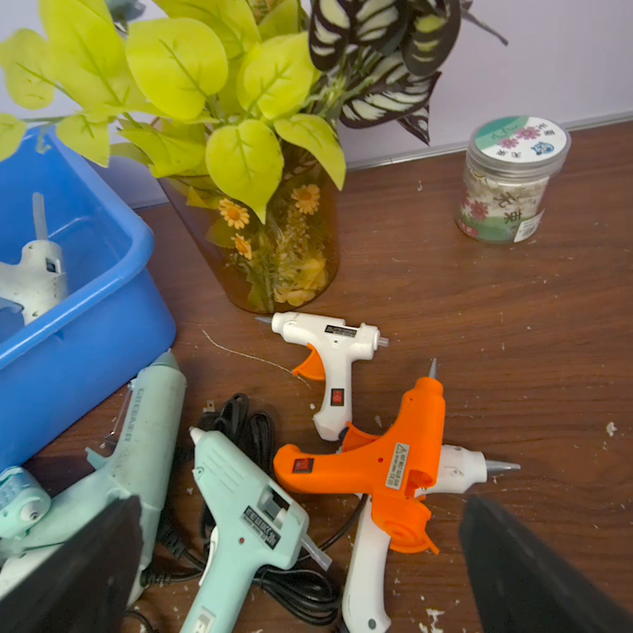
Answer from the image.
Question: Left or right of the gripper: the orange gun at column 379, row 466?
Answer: Right.

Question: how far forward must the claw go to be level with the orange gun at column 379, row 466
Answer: 105 mm.

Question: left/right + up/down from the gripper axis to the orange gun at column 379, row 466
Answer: 53 mm to the right, 95 mm down.

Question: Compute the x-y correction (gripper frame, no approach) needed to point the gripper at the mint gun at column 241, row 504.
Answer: 37 mm to the left, 121 mm down.

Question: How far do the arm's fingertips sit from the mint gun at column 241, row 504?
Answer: 160 mm.

